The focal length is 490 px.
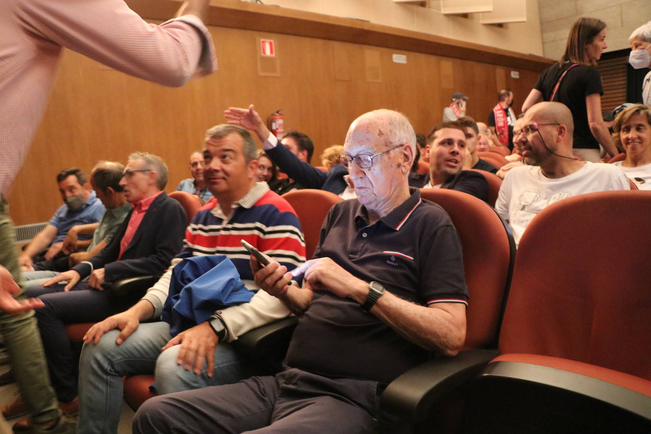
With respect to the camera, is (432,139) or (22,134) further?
(432,139)

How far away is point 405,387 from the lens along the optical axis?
3.58 ft

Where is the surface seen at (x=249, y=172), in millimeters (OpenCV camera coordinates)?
(-327, -192, 2139)

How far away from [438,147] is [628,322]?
5.07 feet

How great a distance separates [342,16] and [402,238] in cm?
696

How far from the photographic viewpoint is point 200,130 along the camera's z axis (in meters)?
6.29

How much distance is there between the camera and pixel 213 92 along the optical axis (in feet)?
21.0

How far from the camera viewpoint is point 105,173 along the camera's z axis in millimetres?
3035

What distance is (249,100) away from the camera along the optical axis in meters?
6.75

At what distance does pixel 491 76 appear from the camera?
11.2 metres

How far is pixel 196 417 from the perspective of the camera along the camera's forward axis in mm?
1326

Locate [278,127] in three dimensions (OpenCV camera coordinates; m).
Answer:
(-0.65, -1.23, 6.82)

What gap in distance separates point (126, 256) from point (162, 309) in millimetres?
755

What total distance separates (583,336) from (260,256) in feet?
2.88

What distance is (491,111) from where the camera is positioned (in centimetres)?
1112

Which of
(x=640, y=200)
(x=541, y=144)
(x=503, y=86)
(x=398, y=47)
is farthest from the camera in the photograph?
(x=503, y=86)

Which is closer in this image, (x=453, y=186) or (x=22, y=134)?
(x=22, y=134)

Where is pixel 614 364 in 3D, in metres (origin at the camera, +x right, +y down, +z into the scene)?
(0.68, 0.35, 1.17)

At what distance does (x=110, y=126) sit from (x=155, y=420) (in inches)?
195

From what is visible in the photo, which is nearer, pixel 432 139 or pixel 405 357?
pixel 405 357

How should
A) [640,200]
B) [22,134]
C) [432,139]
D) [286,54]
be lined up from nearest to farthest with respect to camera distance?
1. [22,134]
2. [640,200]
3. [432,139]
4. [286,54]

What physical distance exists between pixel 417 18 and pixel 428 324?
28.8ft

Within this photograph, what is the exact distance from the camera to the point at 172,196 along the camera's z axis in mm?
2957
